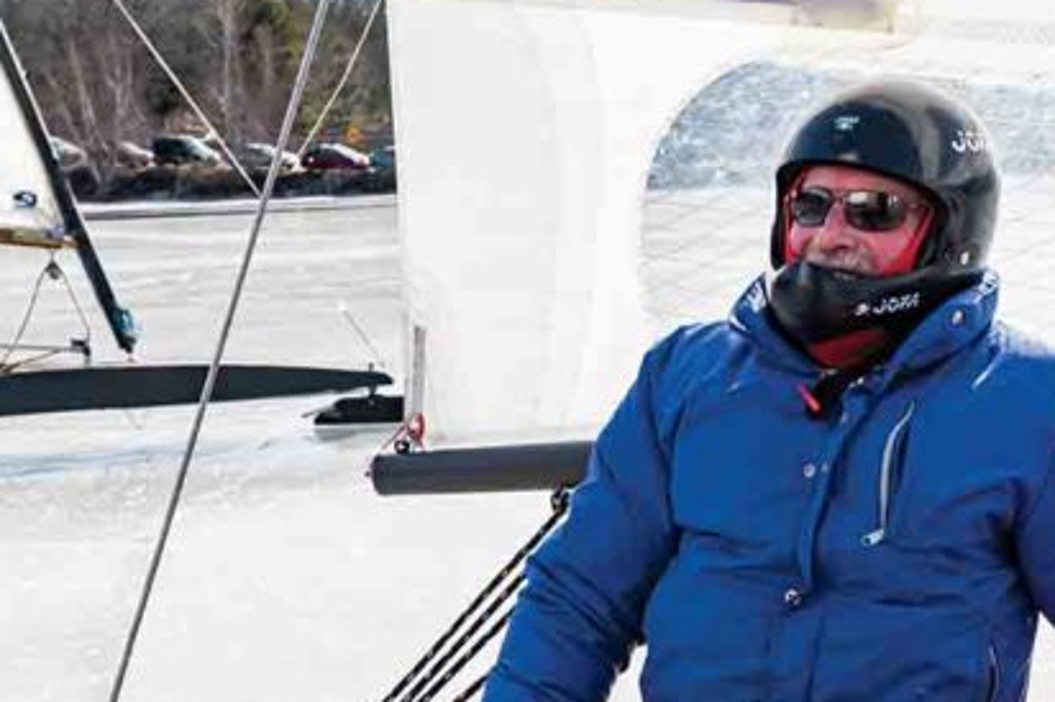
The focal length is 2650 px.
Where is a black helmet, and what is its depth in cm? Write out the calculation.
Pixel: (915, 160)
Endpoints: (830, 339), (938, 93)
Size in pixels = √((938 - 830)² + (339 - 93)²) = 269 px
Actual size ≈ 25.3 cm
Distance from the camera = focal length · actual size / size in pixels = 2650 · 25.3 / 269 = 249.2 cm
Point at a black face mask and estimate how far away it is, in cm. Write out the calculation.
Pixel: (859, 301)
Endpoints: (766, 306), (976, 283)
Size in pixels = √((976 - 766)² + (306 - 283)²) = 211 px
Actual size ≈ 19.6 cm
Distance from the camera = focal length · actual size / size in pixels = 2650 · 19.6 / 211 = 246.2 cm
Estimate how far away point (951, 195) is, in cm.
252.5
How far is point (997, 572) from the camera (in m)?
2.364
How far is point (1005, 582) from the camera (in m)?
2.363
